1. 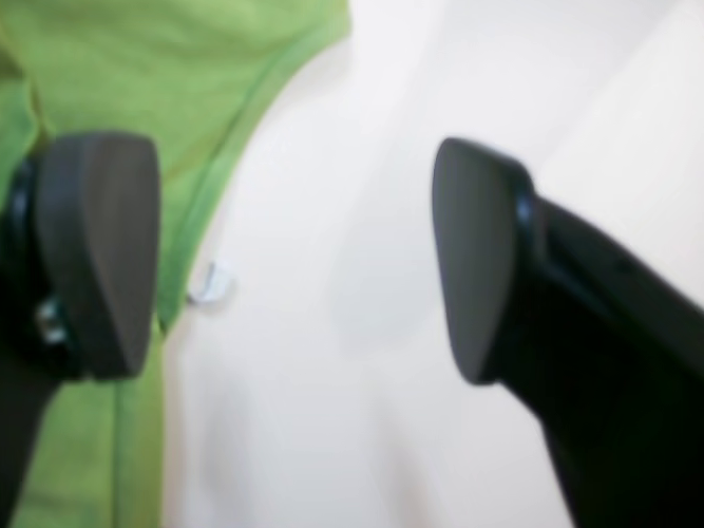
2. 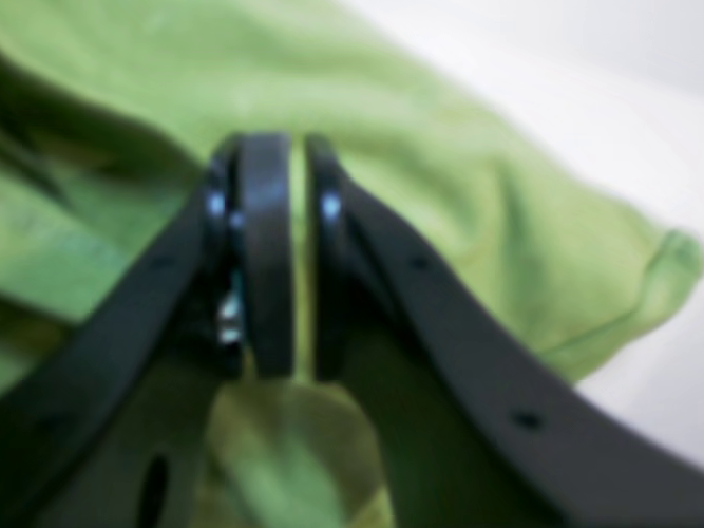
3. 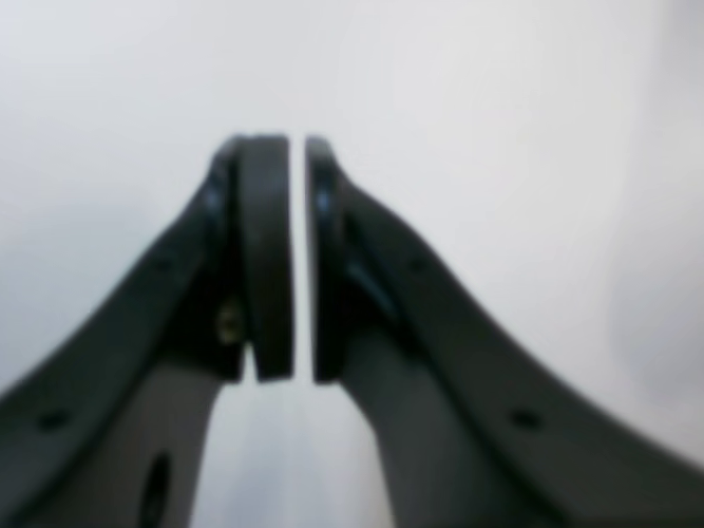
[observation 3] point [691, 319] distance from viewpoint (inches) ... 8.6
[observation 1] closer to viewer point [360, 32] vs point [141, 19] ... point [141, 19]
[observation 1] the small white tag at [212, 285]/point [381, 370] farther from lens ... point [381, 370]
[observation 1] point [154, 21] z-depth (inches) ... 7.2
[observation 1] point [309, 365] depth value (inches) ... 9.8
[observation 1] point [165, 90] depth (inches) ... 7.4
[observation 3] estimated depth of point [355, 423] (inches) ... 7.3
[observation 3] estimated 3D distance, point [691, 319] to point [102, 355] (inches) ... 8.3
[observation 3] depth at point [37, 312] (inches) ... 6.3
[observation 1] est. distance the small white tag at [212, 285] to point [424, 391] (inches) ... 5.0
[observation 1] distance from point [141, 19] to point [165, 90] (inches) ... 0.9
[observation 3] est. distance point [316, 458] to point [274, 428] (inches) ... 0.6
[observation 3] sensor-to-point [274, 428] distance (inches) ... 7.0
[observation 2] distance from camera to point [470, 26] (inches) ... 6.6
